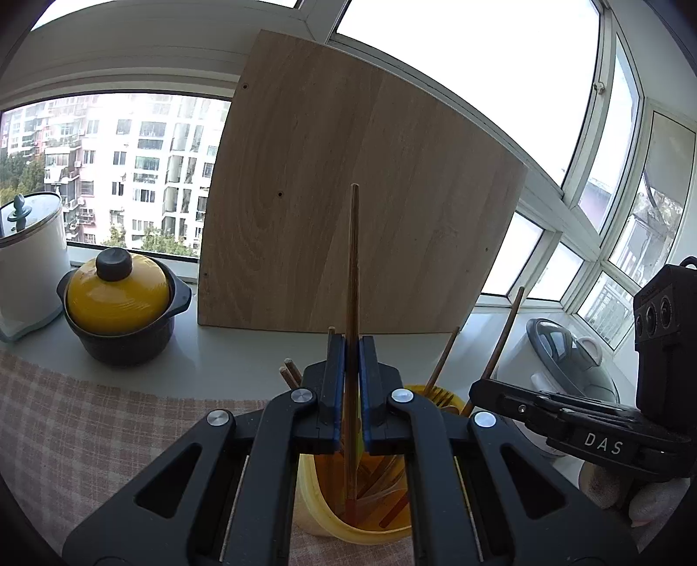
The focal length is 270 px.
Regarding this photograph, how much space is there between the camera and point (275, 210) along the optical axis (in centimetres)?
31.9

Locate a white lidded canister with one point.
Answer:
(31, 261)

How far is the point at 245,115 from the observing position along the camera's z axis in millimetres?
253

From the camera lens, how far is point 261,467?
49 millimetres

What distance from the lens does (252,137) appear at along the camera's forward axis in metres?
0.27

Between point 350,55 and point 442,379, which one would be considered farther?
point 442,379

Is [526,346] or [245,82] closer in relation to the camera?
[245,82]

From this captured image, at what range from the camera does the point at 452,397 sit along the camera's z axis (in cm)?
20.1

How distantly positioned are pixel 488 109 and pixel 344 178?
413 millimetres

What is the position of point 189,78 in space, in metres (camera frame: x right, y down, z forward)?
(-0.211, -0.260, 0.233)

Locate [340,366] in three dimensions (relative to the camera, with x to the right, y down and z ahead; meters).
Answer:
(-0.003, 0.034, 0.096)

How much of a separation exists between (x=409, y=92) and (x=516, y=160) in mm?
280

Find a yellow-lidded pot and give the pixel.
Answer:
(118,296)

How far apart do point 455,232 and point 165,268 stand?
46.3 cm

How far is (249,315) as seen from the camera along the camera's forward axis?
371mm

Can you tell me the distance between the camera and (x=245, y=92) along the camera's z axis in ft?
0.79

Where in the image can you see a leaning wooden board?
(349,196)

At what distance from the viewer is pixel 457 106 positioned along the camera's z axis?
0.40 m

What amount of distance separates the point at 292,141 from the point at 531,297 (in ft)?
3.76

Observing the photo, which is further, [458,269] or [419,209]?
[458,269]
